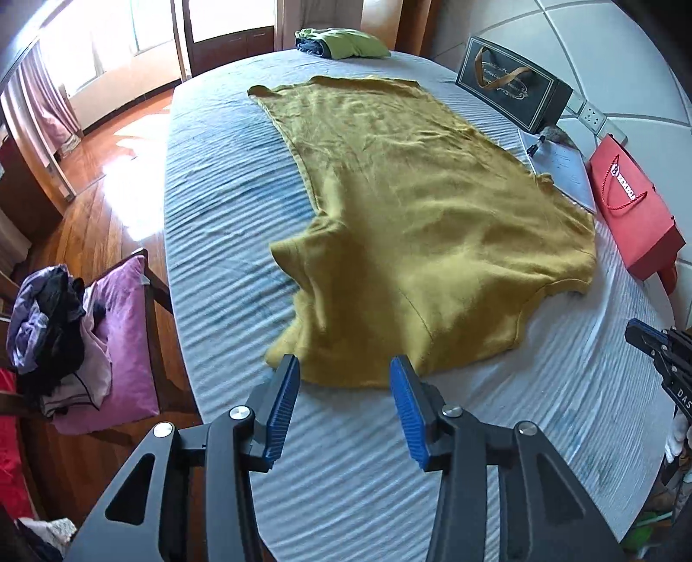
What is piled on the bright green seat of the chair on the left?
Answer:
Clothes, but the seat is pinkish-purple.
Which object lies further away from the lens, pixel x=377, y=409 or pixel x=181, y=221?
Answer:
pixel x=181, y=221
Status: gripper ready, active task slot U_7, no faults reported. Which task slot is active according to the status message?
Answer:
The active task slot is U_7.
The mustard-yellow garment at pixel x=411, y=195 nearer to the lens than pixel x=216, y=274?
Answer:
nope
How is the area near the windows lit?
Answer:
Bright daylight comes in there, washing out the windows and leaving a glare on the floor.
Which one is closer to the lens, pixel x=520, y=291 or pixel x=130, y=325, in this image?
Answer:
pixel x=520, y=291
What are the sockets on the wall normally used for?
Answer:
They are used to plug in electrical devices for power.
